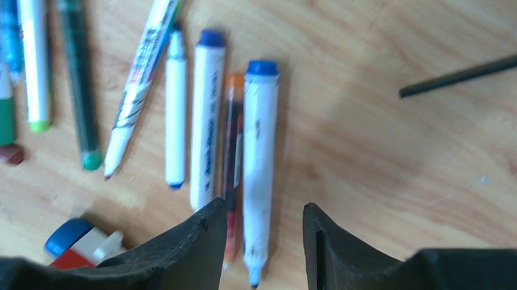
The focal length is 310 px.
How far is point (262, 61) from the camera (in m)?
0.137
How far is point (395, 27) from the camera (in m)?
0.129
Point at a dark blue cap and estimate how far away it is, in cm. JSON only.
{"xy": [212, 39], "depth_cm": 13.6}
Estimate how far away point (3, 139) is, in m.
0.183
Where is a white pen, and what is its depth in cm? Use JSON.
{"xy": [176, 66], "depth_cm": 14.6}
